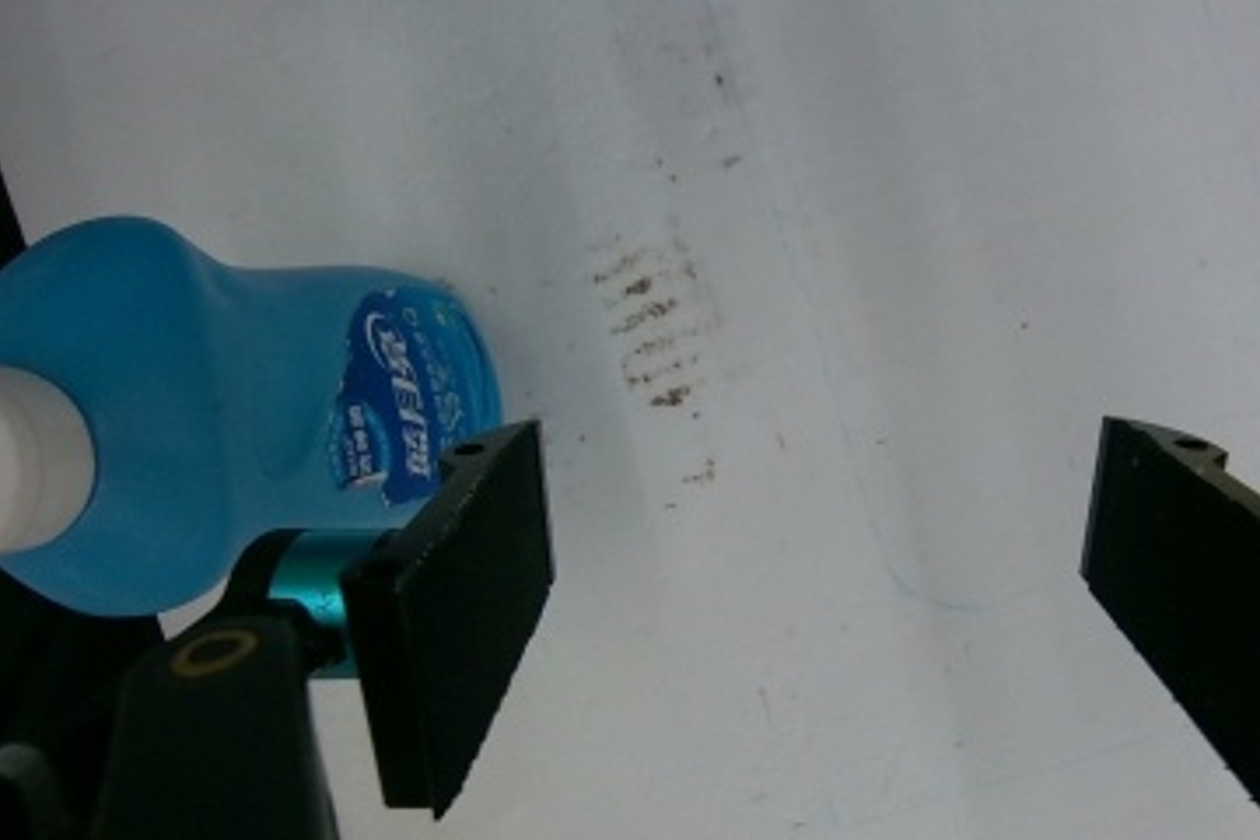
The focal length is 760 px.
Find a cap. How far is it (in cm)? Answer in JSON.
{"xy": [43, 446], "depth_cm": 12.5}
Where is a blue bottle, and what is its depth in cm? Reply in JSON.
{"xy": [236, 404], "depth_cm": 15.8}
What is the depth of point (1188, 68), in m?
0.288
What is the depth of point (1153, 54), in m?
0.288
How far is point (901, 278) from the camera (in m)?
0.297
